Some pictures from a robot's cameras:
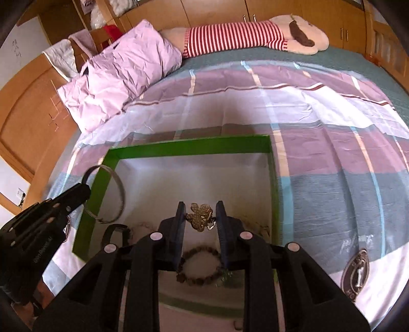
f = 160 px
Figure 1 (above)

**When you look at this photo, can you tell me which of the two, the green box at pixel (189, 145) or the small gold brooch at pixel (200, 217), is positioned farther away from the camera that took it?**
green box

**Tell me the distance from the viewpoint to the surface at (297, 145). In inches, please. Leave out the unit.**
9.4

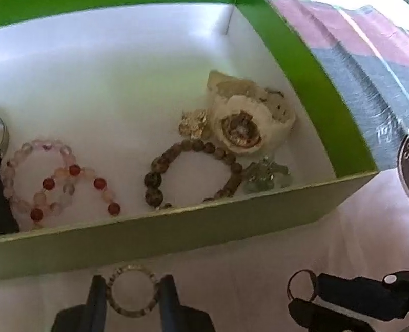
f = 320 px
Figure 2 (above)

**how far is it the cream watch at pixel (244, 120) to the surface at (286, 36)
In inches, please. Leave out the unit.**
3.0

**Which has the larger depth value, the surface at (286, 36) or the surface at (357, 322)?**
surface at (286, 36)

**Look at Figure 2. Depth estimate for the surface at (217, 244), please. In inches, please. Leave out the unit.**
7.4

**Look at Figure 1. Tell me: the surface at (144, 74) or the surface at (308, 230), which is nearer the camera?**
surface at (308, 230)

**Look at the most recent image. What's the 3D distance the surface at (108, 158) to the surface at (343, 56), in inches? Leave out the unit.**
11.5

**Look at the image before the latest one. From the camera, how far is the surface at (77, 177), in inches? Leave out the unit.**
14.4

